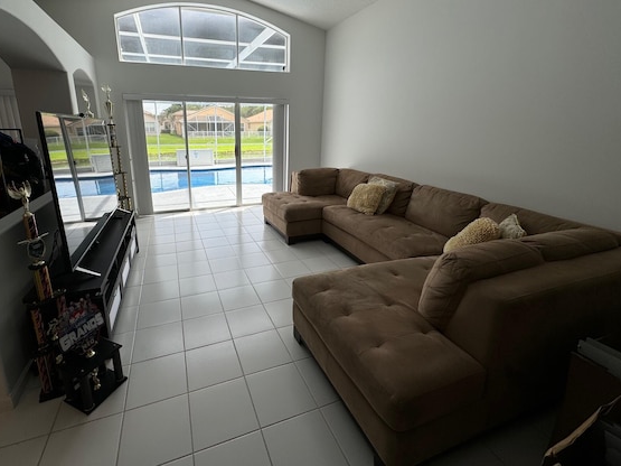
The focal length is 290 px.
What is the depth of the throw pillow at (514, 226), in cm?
207.8
